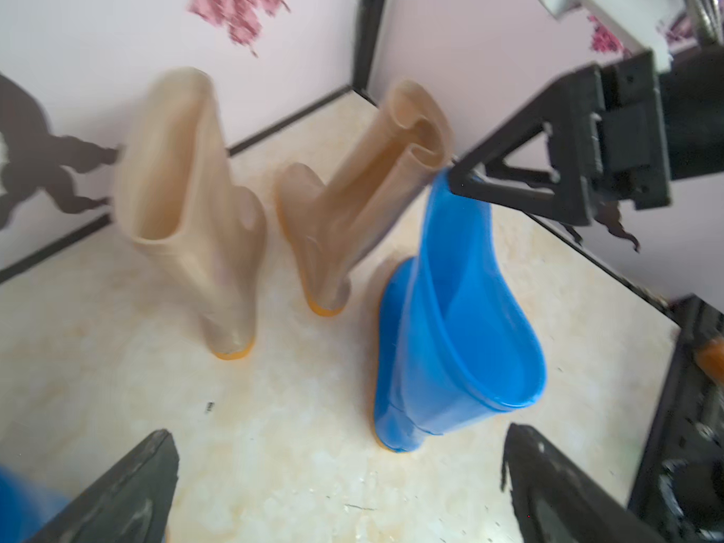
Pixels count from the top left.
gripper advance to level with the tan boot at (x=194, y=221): 5.4 in
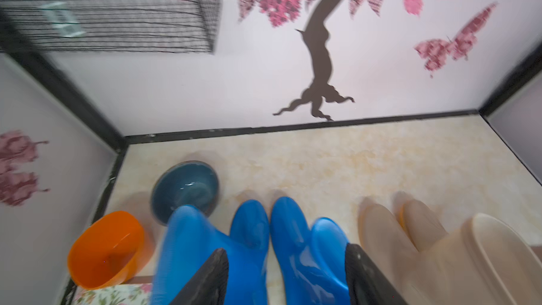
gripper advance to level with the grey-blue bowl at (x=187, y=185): 12.8 in
